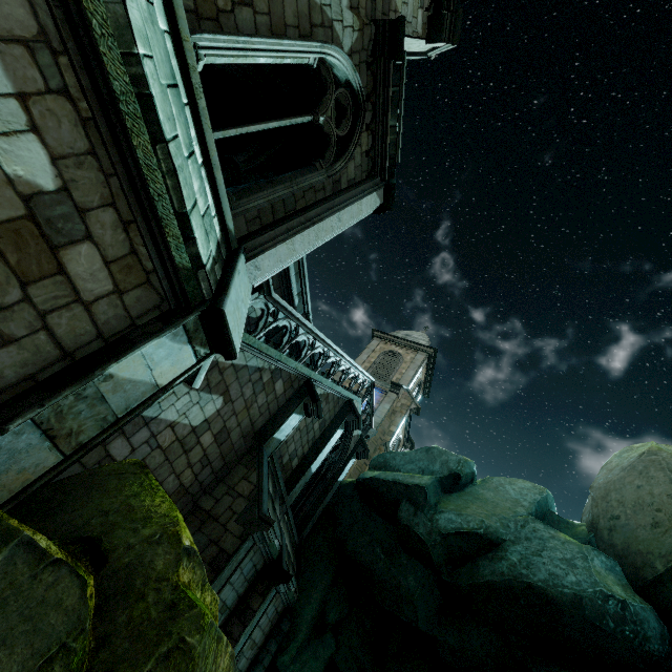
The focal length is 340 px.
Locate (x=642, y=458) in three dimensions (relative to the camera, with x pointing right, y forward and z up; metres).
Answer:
(8.46, 9.29, -3.38)

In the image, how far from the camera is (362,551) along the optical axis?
11969mm

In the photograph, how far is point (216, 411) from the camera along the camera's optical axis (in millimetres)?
7246

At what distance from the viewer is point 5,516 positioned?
2.44m

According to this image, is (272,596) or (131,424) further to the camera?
(272,596)

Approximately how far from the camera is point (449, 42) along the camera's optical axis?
29.1 feet

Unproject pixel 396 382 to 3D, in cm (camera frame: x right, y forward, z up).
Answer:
(415, 2309, -321)

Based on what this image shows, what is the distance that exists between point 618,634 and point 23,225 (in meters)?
12.2

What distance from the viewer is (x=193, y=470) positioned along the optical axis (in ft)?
23.6

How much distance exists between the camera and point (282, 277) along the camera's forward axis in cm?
1177

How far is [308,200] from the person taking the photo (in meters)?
6.75

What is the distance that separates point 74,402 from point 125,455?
10.4 feet

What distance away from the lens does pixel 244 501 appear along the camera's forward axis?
24.3ft

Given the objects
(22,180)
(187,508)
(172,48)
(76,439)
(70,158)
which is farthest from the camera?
(187,508)

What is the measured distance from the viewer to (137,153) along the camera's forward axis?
3027 millimetres

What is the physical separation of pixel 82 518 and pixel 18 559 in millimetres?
1193

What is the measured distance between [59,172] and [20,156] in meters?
0.25

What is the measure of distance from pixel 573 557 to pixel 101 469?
10641 millimetres

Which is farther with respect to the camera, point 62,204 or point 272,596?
point 272,596

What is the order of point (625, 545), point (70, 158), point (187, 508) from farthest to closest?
point (625, 545), point (187, 508), point (70, 158)

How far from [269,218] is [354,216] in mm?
2520

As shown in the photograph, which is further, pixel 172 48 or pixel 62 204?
pixel 172 48

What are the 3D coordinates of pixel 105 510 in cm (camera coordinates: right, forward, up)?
(-233, 340, -177)
